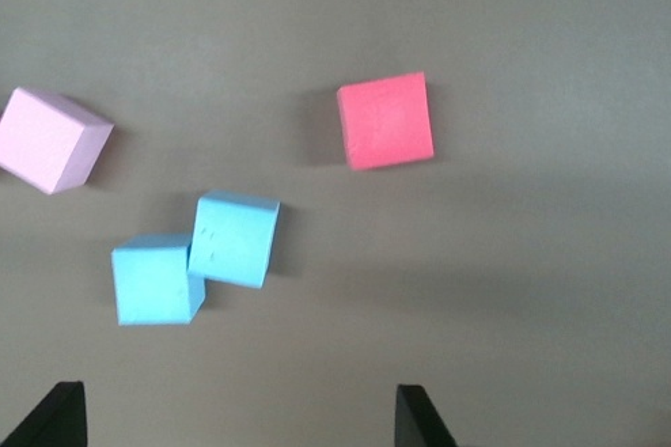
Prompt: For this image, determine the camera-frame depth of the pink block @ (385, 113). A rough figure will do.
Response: 380 millimetres

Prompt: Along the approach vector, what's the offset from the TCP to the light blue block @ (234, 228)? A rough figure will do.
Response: 244 millimetres

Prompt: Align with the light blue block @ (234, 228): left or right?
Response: left

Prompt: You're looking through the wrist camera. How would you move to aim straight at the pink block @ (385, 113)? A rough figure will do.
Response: 91 millimetres right / 116 millimetres up

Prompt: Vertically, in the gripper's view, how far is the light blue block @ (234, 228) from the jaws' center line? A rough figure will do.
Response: 30 millimetres up

